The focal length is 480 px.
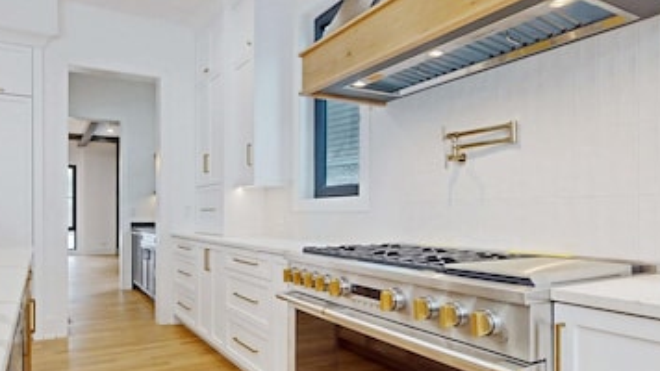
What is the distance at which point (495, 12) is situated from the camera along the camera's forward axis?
1.44 meters

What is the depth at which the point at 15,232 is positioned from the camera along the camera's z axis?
3425mm

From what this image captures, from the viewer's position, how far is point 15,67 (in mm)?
3501

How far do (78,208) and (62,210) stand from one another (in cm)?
762

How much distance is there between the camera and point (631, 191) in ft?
5.39

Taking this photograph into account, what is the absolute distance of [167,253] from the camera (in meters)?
4.15

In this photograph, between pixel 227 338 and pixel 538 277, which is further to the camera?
pixel 227 338

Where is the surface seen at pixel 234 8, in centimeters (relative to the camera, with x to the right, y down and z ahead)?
(-72, -129, 356)

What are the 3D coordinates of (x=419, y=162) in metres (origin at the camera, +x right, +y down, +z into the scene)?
(0.41, -0.10, 2.36)

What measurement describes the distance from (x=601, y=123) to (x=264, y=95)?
6.90 ft

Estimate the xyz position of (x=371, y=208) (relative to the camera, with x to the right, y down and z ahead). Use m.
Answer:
(0.20, 0.13, 2.62)

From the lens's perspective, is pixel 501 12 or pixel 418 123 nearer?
pixel 501 12

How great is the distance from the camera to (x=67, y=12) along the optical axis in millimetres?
3731

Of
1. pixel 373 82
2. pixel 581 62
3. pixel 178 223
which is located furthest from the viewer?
pixel 178 223

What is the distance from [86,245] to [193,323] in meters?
8.17

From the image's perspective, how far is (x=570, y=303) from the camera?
1207mm

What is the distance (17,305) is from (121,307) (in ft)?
13.9

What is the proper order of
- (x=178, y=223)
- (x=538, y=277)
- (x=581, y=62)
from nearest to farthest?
(x=538, y=277)
(x=581, y=62)
(x=178, y=223)

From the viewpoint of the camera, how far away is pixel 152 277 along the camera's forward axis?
5007mm

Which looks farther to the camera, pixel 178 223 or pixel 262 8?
pixel 178 223

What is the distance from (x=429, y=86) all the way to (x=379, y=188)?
60 centimetres

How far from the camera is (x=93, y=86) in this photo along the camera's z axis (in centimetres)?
554

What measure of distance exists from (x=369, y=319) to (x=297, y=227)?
5.32ft
